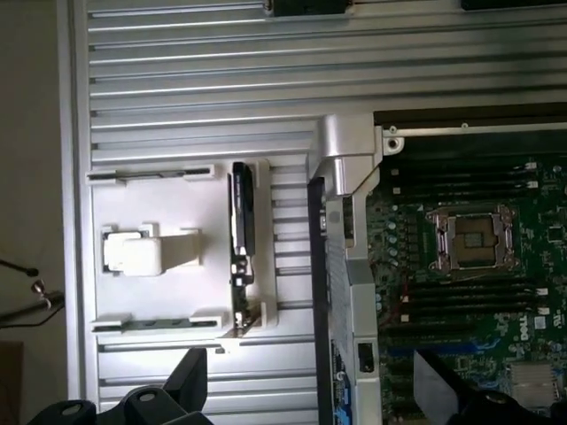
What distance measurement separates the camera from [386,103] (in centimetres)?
41.2

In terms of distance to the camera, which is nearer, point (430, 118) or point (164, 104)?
point (430, 118)

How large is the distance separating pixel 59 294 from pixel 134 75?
428 millimetres

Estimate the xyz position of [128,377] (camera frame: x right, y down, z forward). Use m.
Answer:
(-0.181, 0.189, 0.405)

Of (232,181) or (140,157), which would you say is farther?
(140,157)

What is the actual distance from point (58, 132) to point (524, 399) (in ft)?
5.09

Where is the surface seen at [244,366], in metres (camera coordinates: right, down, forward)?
(-0.045, 0.174, 0.403)

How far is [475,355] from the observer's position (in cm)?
38.1

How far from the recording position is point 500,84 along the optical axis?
413 mm

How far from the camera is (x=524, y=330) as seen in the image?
1.249ft

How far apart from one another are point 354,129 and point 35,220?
1452mm

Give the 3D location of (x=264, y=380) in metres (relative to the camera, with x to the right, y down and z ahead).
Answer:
(-0.021, 0.190, 0.402)

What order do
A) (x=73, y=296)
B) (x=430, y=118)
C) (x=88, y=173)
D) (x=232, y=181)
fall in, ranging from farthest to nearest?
(x=73, y=296), (x=88, y=173), (x=232, y=181), (x=430, y=118)

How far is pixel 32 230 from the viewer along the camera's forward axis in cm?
130.3

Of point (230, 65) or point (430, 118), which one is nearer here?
point (430, 118)

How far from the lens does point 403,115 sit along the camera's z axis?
9.43 inches

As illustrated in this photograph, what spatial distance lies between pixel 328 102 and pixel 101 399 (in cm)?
44.2

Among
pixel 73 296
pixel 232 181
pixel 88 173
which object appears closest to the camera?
pixel 232 181

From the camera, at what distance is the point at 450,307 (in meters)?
0.38

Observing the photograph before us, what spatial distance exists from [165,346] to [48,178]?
1215mm

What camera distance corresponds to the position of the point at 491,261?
0.38m

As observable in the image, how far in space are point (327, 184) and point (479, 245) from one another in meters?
0.22

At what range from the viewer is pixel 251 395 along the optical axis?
0.40 meters
